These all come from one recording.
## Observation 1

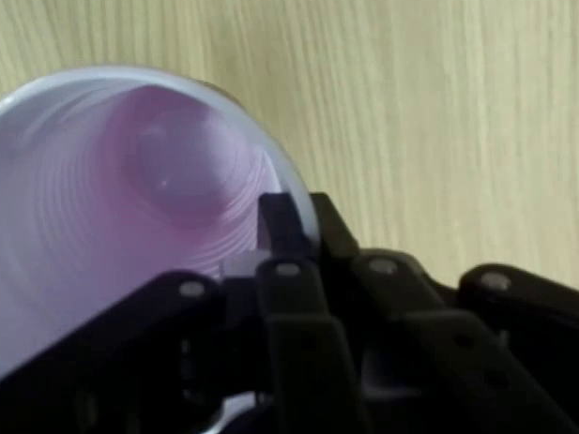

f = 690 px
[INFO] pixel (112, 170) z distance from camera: 0.240 metres
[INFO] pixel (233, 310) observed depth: 0.126 metres
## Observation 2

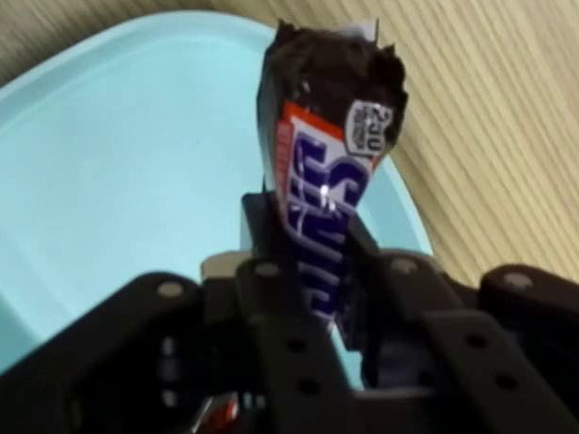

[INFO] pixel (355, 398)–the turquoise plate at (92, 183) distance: 0.197 metres
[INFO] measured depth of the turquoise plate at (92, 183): 0.268 metres
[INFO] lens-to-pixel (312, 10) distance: 0.246 metres
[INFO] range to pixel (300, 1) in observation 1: 0.316 metres
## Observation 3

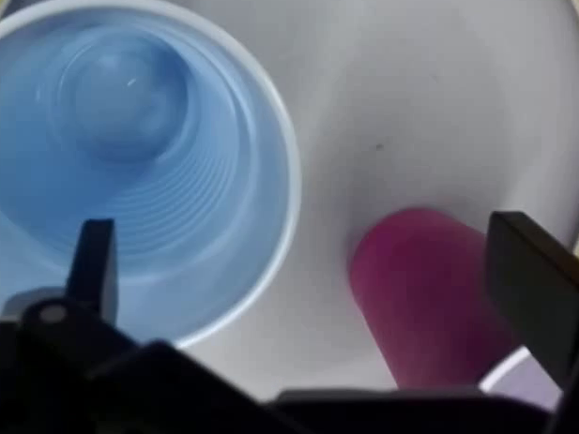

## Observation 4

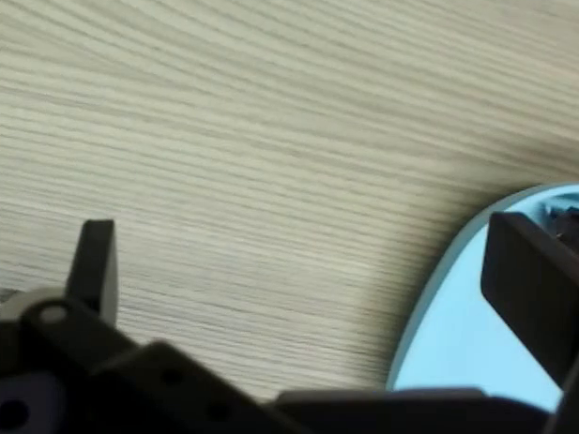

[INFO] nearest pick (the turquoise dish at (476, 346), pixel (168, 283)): pixel (168, 283)
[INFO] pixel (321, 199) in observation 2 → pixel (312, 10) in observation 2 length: 0.127 metres
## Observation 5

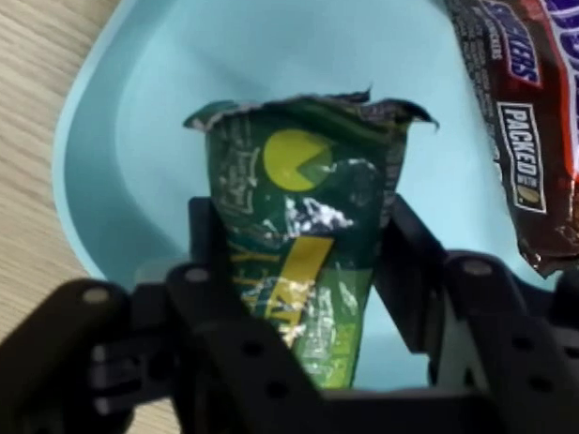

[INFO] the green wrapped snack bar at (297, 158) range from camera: 0.140 metres
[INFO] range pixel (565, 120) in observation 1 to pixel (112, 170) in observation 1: 0.216 metres
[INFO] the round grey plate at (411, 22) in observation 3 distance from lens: 0.286 metres
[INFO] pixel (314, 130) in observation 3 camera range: 0.294 metres
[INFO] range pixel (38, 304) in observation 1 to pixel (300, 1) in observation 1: 0.193 metres
